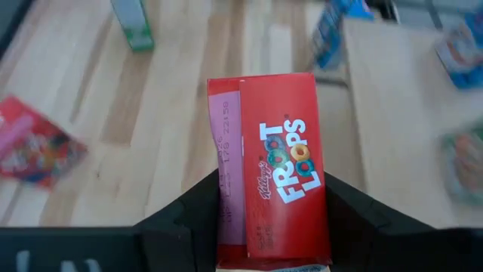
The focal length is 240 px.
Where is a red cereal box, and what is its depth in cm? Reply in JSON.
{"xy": [41, 151], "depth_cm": 28.0}
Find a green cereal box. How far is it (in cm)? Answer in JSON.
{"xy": [130, 12], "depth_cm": 37.5}
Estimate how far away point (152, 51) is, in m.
0.452
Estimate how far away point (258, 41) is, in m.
0.496
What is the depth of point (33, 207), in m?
0.326
